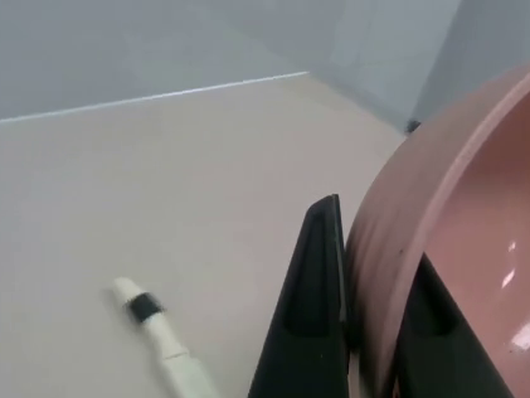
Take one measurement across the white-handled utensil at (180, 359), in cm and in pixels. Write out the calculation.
Real span ≈ 2.5 cm
Endpoints: (162, 372), (190, 353)
Span in the image = √((190 − 162)² + (372 − 353)²) = 34 px
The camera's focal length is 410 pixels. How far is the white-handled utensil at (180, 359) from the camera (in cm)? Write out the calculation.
Depth = focal length × real span / span in the image = 410 × 2.5 / 34 = 30.1 cm
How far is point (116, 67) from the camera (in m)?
0.555
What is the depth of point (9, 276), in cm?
32.8
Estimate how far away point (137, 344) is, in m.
0.312
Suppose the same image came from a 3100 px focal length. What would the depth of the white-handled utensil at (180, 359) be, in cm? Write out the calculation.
Depth = focal length × real span / span in the image = 3100 × 2.5 / 34 = 227.9 cm
